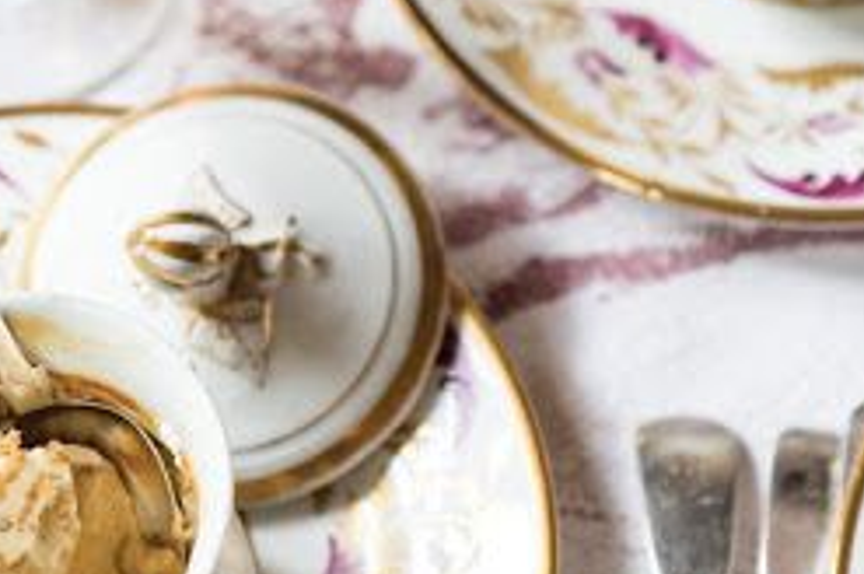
Lengthwise, the ceramic lid comes in at around 2.7 inches.
